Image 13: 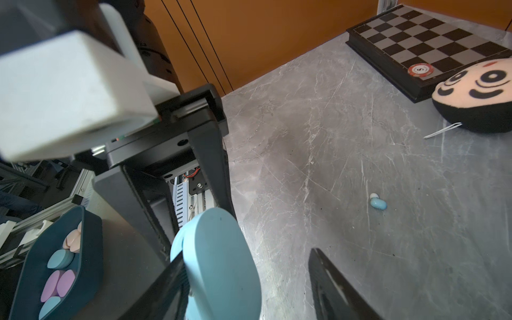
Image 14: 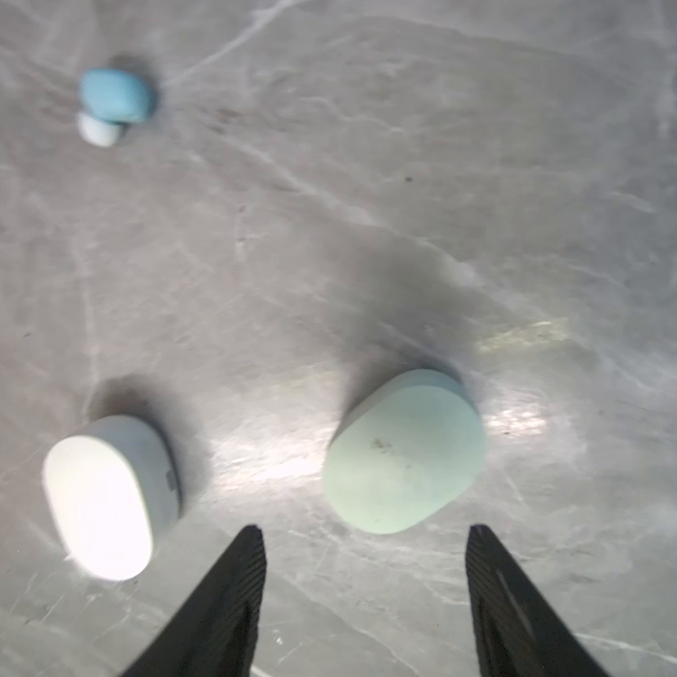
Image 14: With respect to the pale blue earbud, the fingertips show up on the right side of the frame.
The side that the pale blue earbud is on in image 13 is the right.
